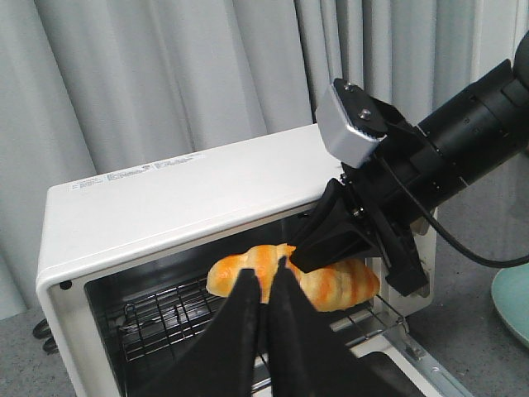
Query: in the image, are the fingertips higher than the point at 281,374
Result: Yes.
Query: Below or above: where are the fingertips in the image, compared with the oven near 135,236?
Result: The fingertips appear below the oven near 135,236 in the image.
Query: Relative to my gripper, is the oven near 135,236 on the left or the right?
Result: Confirmed: left.
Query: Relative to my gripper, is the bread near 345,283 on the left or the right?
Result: Confirmed: right.
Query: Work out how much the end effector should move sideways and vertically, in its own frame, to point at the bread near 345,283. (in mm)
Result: The gripper should go 67 mm right and 117 mm down.
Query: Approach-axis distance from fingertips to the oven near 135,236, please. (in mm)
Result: Estimated 182 mm.
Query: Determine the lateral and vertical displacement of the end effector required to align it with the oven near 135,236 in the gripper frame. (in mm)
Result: The sideways and vertical offset from the gripper's axis to the oven near 135,236 is 96 mm left and 76 mm down.
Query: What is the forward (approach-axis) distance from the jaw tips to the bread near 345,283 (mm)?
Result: Approximately 178 mm.
